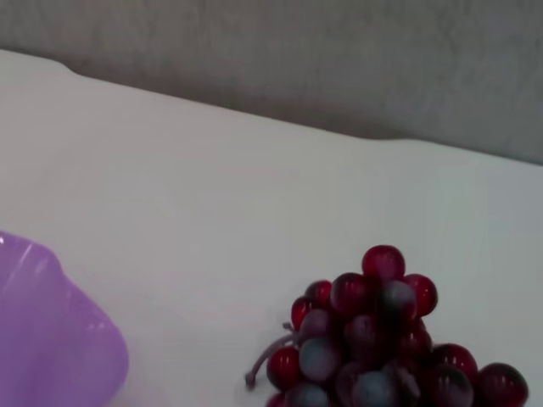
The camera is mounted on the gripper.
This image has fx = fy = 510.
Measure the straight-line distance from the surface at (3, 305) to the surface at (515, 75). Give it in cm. approximately 42.4 cm
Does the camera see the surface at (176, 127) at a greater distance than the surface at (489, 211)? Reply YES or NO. YES
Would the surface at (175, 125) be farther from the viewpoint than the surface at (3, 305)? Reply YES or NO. YES
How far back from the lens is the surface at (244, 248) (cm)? approximately 35.8 cm
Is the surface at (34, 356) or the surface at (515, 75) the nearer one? the surface at (34, 356)
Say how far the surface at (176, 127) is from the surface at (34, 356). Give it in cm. approximately 31.9 cm
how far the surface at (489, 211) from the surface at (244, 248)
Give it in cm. approximately 21.7 cm
